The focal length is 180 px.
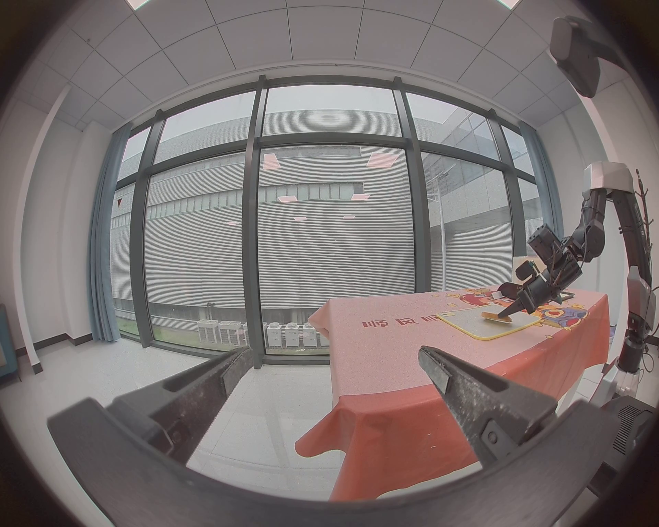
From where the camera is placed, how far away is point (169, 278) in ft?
4.84

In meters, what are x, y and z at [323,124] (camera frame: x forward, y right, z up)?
(1.487, -0.050, 1.350)

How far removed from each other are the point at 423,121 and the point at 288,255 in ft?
6.54

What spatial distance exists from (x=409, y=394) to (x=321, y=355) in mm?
1535

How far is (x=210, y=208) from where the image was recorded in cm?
147.2

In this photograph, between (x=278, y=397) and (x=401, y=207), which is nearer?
(x=278, y=397)

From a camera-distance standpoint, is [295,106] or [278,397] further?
[295,106]

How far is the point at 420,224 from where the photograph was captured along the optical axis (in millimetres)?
1444

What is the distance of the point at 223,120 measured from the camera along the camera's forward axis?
4.592ft

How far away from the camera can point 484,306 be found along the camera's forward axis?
47.0 cm

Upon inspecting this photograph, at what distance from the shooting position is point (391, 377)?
0.738 feet

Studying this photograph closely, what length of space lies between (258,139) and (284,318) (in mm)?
1667

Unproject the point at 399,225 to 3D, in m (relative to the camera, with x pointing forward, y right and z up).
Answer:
(1.556, 0.643, 0.331)

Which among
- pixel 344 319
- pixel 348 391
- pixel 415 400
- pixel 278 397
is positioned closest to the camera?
pixel 415 400

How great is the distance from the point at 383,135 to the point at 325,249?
1216 millimetres

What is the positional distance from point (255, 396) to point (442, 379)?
1.46 metres

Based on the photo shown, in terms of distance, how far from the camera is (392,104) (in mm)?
1502

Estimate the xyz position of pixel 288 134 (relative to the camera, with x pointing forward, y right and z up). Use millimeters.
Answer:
(1409, -367, 1166)

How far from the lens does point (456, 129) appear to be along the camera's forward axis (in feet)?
4.94

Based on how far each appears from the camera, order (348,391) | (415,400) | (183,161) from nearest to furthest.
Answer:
1. (415,400)
2. (348,391)
3. (183,161)

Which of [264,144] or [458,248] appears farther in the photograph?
[458,248]

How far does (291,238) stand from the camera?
1.53m

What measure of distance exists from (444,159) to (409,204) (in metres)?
0.70
